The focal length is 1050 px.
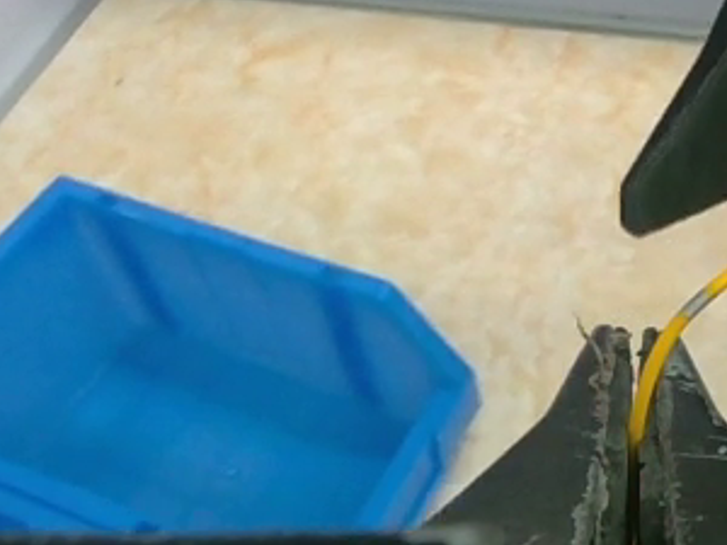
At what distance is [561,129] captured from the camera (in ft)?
2.35

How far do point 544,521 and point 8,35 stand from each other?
86.7 cm

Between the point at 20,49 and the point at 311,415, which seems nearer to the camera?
the point at 311,415

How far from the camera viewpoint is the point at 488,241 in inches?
26.18

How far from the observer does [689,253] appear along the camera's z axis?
625 mm

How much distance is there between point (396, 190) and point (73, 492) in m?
0.31

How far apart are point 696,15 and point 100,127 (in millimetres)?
459

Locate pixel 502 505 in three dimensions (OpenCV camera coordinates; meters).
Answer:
(0.011, 0.019, 0.086)

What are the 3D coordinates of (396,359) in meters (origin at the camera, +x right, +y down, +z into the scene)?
(0.019, 0.044, 0.548)

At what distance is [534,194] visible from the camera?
2.234 ft

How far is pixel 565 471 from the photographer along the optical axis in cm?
9.2

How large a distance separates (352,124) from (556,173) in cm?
15.4

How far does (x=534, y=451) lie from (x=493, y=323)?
530 millimetres

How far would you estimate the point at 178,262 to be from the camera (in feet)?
1.94

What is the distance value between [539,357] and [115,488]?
0.23 metres

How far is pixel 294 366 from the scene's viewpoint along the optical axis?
616 millimetres

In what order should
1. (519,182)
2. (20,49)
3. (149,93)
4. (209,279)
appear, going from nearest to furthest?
(209,279) < (519,182) < (149,93) < (20,49)

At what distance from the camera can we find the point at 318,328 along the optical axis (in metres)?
0.56

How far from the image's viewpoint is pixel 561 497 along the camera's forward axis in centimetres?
8.6

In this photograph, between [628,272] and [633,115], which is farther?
[633,115]

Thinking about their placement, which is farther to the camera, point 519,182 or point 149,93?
point 149,93

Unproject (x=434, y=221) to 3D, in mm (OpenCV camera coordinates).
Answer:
(47, -33, 684)

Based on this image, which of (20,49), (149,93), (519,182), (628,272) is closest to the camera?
(628,272)
